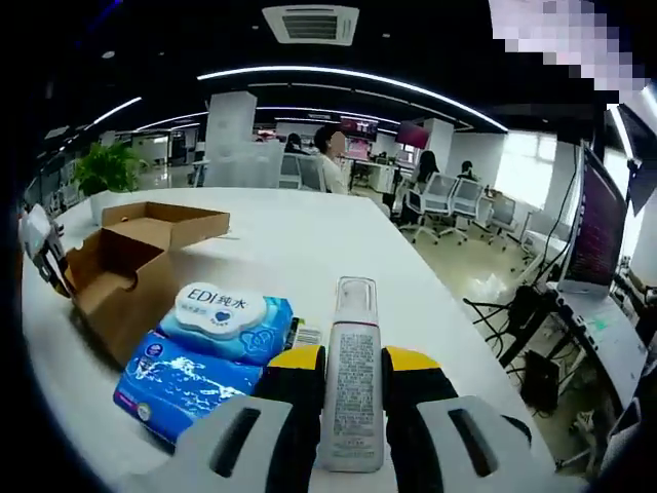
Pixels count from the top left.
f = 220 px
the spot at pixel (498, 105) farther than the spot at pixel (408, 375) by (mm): 2186
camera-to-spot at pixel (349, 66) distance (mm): 2197
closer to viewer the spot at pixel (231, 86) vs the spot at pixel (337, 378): spot at pixel (337, 378)
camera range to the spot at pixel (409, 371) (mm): 77
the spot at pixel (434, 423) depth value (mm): 43
